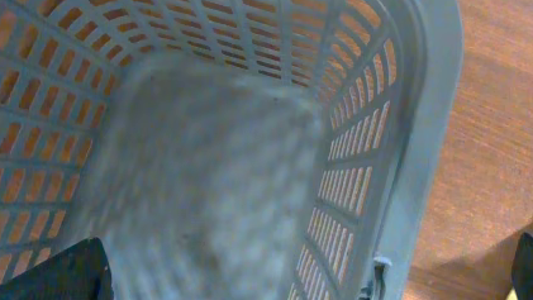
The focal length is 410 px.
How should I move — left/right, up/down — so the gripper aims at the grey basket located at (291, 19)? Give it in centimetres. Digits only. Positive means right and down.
(-1.5, -0.6)
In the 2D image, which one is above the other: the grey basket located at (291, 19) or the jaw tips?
the grey basket located at (291, 19)
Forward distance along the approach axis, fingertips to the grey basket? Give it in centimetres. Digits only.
21.1
